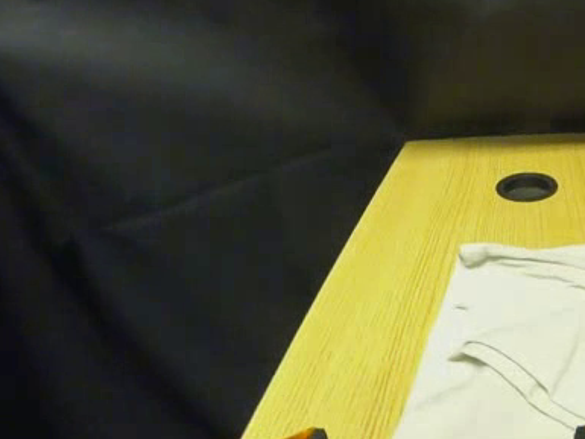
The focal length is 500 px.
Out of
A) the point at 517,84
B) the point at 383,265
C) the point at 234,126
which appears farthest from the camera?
the point at 234,126

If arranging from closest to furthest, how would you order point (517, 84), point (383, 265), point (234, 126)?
point (383, 265) < point (517, 84) < point (234, 126)

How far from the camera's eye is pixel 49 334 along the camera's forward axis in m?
0.612

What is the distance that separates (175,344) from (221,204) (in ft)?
0.823

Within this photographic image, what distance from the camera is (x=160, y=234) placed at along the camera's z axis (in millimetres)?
602

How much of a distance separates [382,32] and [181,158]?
267 millimetres

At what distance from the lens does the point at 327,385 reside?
0.227 meters

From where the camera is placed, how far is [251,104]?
49.8 centimetres

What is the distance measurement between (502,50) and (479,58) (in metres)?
0.024

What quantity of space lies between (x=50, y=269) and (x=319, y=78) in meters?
0.473

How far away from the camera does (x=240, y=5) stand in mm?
429

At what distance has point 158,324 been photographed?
0.667m

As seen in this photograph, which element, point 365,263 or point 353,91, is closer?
point 365,263

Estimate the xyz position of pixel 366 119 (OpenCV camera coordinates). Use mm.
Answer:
(74, -118, 491)

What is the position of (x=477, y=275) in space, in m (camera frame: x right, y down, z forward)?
(0.110, 0.039, 0.274)

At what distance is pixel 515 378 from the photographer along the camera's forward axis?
0.612ft

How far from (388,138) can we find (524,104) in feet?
0.487

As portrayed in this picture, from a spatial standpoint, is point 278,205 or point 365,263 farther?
point 278,205

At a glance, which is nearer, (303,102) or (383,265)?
(383,265)

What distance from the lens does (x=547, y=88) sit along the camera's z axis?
1.344 ft

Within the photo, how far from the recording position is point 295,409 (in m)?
0.216

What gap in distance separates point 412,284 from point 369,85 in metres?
0.264

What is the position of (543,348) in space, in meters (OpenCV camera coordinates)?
(0.115, 0.071, 0.199)
